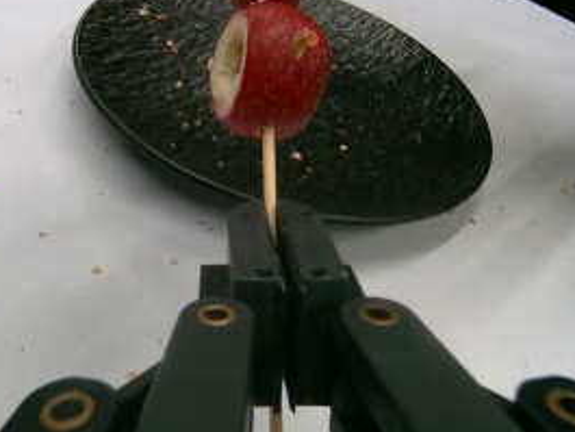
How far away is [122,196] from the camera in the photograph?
177 mm

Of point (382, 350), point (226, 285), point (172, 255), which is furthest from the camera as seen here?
point (172, 255)

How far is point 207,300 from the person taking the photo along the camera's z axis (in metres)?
0.075

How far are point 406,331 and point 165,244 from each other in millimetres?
117

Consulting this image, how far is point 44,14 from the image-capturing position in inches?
9.70

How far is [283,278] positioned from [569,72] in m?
0.406

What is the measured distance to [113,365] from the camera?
0.438 ft

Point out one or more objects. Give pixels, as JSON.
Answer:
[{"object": "thin wooden skewer", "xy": [267, 170]}]

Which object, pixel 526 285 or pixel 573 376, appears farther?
pixel 526 285

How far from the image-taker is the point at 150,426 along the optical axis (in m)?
0.050

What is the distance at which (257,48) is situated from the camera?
0.095m

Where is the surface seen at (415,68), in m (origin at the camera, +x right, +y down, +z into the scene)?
(0.073, -0.086, 0.286)

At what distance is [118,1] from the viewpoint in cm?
23.4

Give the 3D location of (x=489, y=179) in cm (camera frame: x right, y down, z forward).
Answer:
(10.4, -1.9, 26.3)

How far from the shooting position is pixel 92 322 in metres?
0.140

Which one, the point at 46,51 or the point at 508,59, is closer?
the point at 46,51

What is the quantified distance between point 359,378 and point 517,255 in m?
0.185
